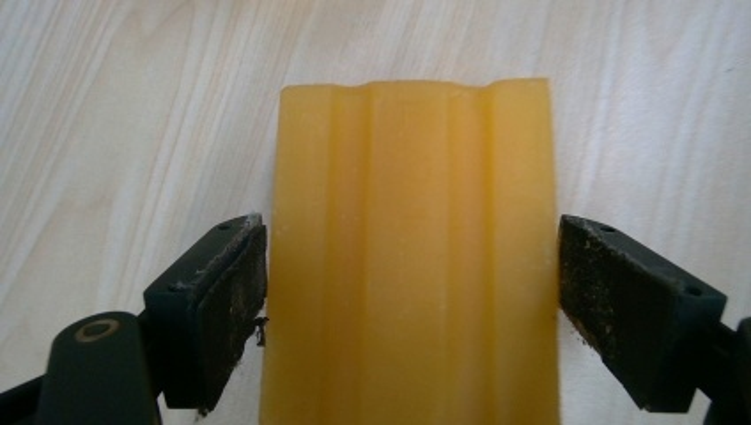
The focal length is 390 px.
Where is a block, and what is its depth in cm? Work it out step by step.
Pixel: (411, 204)
Edge pixels: (271, 251), (557, 251)
Size in the image = 557 - 271 = 286 px
Actual size ≈ 6.1 cm
Depth = focal length · actual size / size in the image = 390 · 6.1 / 286 = 8.3 cm
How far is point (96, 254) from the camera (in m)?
0.137
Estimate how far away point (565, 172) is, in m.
0.121
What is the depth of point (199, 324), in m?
0.065
